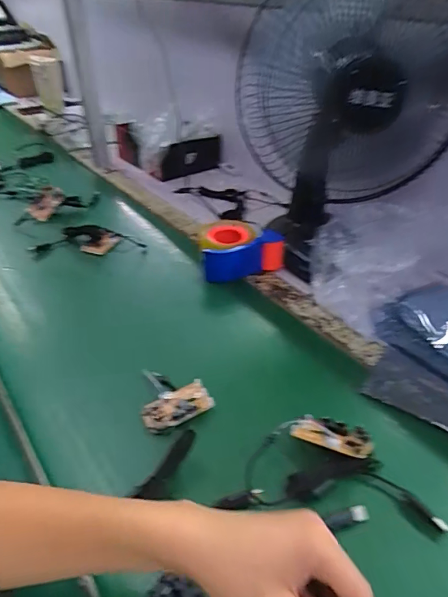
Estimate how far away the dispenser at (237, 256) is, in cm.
78.7
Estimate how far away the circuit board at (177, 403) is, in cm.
52.9
